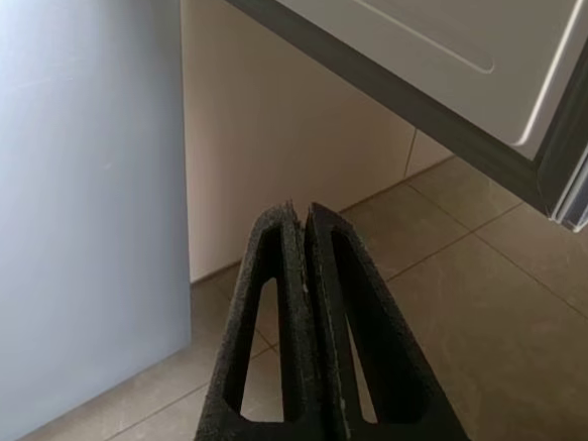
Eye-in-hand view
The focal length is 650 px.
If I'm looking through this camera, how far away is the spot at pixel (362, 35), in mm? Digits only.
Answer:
482
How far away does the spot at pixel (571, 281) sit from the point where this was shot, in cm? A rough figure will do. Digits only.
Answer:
144
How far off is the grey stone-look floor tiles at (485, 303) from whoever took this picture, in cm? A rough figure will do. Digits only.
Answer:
138
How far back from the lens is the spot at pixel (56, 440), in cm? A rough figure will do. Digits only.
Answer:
109
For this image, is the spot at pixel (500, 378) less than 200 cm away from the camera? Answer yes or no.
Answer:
yes
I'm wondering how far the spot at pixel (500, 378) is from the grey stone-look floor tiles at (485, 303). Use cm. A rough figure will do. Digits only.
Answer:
18
